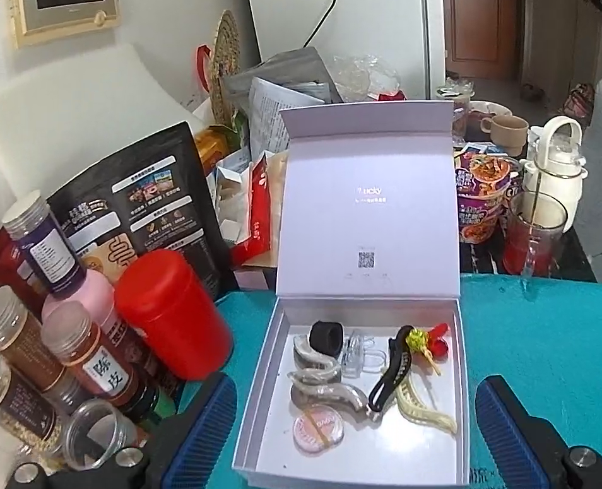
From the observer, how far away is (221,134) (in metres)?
0.695

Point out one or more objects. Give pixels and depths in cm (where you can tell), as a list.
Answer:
- white box (253, 414): 38.2 cm
- red-green ornament (426, 340): 40.7 cm
- teal mat (544, 340): 40.2 cm
- pink round tin (314, 430): 37.9 cm
- black hair tie (327, 336)
- black clip (391, 377): 38.6 cm

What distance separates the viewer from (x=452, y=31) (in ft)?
10.489

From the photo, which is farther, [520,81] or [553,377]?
[520,81]

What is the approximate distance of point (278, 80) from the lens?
2.036 ft

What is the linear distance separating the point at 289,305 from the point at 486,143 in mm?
596

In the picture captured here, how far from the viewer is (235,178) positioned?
1.843ft

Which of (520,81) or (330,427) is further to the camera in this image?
(520,81)

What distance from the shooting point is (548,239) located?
1.417 feet

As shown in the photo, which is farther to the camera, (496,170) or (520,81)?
(520,81)

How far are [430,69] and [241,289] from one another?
2.572 ft

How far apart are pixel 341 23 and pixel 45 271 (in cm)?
89.4

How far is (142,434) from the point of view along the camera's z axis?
0.363 metres

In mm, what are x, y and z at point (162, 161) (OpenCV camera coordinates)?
(-172, -103, 450)

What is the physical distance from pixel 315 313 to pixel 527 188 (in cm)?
38.1

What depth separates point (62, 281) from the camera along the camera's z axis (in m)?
0.386

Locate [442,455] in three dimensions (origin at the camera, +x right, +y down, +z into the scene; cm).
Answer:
(14.1, 21.7, 33.5)

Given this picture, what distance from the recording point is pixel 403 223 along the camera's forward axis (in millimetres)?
459
